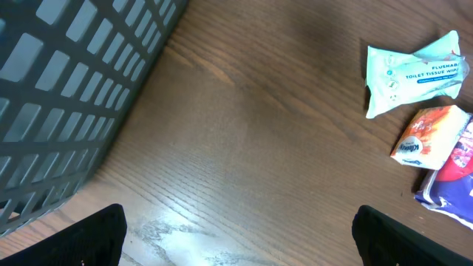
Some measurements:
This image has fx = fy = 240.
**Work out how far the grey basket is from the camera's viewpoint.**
0.163 meters

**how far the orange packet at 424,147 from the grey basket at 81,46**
0.342 meters

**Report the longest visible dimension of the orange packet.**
0.077 meters

